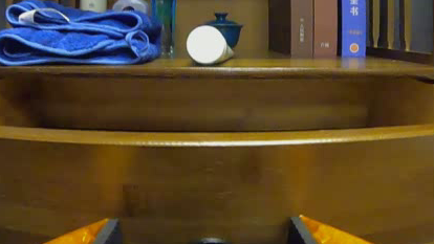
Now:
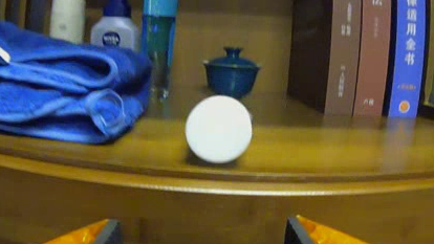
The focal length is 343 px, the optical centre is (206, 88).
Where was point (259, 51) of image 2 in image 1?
[243, 16]
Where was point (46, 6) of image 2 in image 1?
out of view
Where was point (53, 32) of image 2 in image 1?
[86, 9]
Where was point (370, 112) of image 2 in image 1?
[327, 52]
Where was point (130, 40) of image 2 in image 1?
[143, 11]
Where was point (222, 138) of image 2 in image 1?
[207, 50]
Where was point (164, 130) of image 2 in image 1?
[173, 60]
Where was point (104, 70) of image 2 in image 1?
[133, 23]
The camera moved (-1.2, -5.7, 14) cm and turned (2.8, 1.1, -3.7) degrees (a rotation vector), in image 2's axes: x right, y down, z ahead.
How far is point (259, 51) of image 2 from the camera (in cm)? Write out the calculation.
Same point in image 1: (243, 16)
Lens distortion: too large to triangulate
Depth by eye ~ 52.3 cm
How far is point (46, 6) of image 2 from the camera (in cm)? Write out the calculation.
Same point in image 1: out of view, so can't triangulate
Depth by eye ~ 46.8 cm
